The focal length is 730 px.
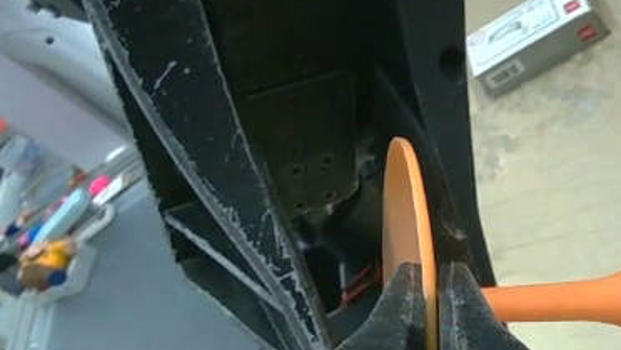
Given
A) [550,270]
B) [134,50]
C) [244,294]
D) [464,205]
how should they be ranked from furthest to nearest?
[550,270] > [244,294] > [464,205] > [134,50]

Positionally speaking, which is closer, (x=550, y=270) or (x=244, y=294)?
(x=244, y=294)

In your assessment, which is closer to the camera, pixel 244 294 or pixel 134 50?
pixel 134 50

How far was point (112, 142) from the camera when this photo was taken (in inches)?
40.99

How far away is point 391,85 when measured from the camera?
0.191 m

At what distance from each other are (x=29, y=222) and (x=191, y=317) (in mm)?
538

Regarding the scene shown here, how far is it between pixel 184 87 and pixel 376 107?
0.063m

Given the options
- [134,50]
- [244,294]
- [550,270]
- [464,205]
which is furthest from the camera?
[550,270]

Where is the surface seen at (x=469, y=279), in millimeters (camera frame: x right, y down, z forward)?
(29, 19, 127)

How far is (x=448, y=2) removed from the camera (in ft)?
0.578

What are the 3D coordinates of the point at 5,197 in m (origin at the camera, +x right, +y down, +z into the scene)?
(-0.502, 0.040, 1.325)

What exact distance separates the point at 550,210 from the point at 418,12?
1.230 ft

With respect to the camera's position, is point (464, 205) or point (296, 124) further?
point (296, 124)

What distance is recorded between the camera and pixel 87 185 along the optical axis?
1.038 meters

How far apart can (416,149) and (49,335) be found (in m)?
0.802

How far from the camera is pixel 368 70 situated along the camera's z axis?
0.203m

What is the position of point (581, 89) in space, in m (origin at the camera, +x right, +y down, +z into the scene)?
(0.216, -0.069, 0.554)

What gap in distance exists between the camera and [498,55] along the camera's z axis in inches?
23.38

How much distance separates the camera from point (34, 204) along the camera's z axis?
1207mm

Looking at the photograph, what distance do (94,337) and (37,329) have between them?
11.9 centimetres

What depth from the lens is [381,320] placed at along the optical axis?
10.7 cm

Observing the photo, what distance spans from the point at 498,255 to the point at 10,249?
88.0 cm

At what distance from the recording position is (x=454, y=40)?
0.180 meters
